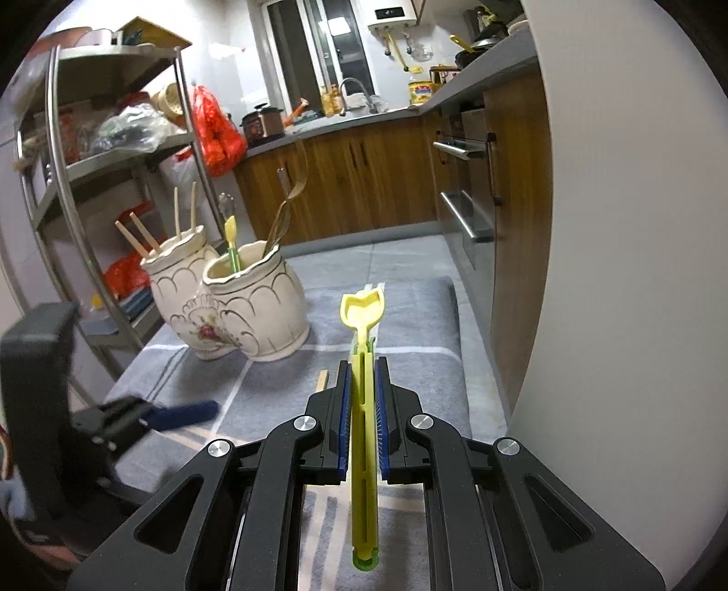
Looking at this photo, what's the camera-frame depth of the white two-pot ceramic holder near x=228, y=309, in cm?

22.1

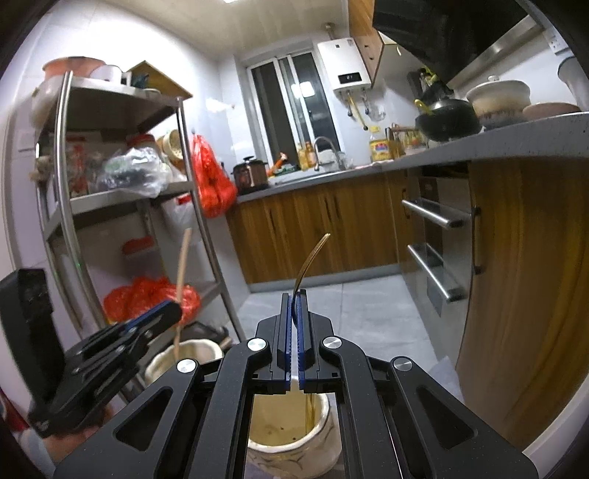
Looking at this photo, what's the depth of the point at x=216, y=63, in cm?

169.3

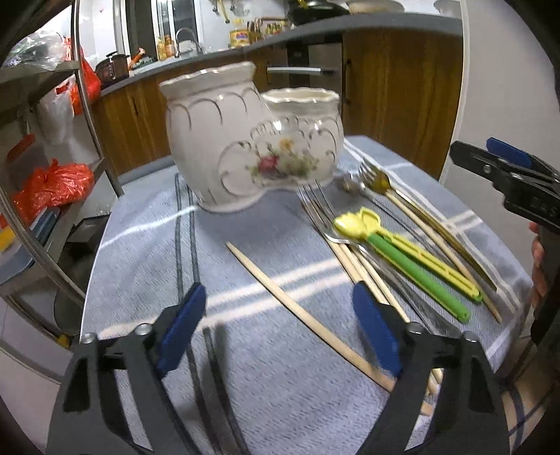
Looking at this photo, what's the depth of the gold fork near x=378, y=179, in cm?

21.2

